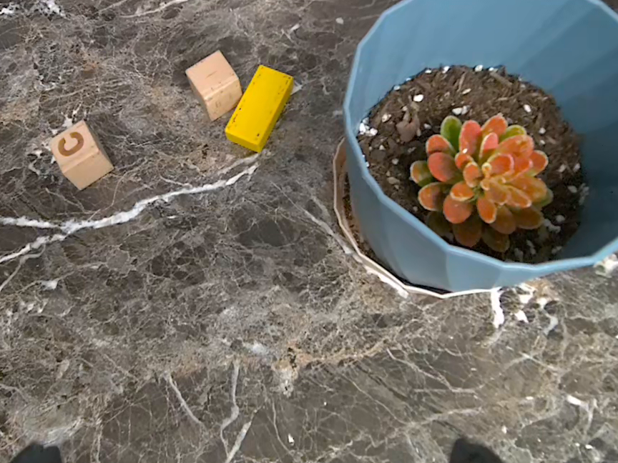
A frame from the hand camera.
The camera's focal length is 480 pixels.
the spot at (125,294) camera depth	31.9 cm
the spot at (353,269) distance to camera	32.2 cm
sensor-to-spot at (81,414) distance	29.6 cm
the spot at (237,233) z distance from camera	33.1 cm
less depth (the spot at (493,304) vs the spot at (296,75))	The spot at (493,304)
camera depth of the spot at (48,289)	32.0 cm
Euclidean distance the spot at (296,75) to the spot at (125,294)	19.8 cm
